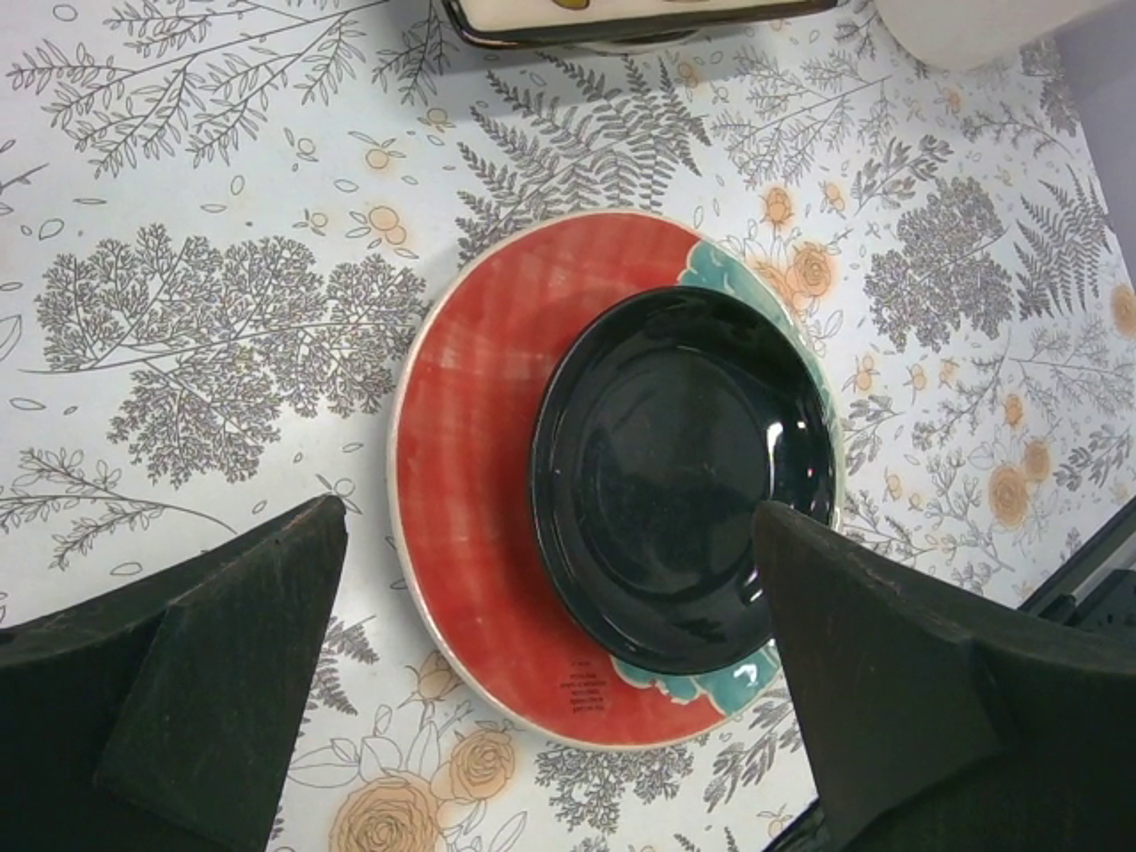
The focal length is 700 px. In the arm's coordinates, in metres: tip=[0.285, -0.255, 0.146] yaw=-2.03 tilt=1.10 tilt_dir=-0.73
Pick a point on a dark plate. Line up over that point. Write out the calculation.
Dark plate: at (680, 418)
Going straight down, the gripper lands at: (412, 526)
Error right in the image ~ 0.108 m
Error up in the image ~ 0.046 m
Image right, in the arm's axes = (cos(yaw), sin(yaw)) = (cos(-2.03), sin(-2.03)) = (-0.443, -0.896)
Image up, in the arm's axes = (-sin(yaw), cos(yaw)) = (0.896, -0.443)
Move = error right * image right + error up * image up = 0.108 * (-0.443, -0.896) + 0.046 * (0.896, -0.443) = (-0.007, -0.117) m
New position = tip + move = (0.285, -0.255) + (-0.007, -0.117) = (0.278, -0.372) m
Distance to move = sqrt((-0.007)**2 + (-0.117)**2) = 0.117 m
Already lined up (within 0.02 m)? 0.117 >= 0.02, so no
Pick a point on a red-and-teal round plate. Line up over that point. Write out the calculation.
Red-and-teal round plate: at (490, 345)
Going straight down, the gripper lands at: (412, 526)
Error right in the image ~ 0.029 m
Error up in the image ~ 0.069 m
Image right, in the arm's axes = (cos(yaw), sin(yaw)) = (cos(-2.03), sin(-2.03)) = (-0.443, -0.896)
Image up, in the arm's axes = (-sin(yaw), cos(yaw)) = (0.896, -0.443)
Move = error right * image right + error up * image up = 0.029 * (-0.443, -0.896) + 0.069 * (0.896, -0.443) = (0.049, -0.057) m
New position = tip + move = (0.285, -0.255) + (0.049, -0.057) = (0.334, -0.312) m
Distance to move = sqrt(0.049**2 + (-0.057)**2) = 0.075 m
Already lined up (within 0.02 m)? 0.075 >= 0.02, so no
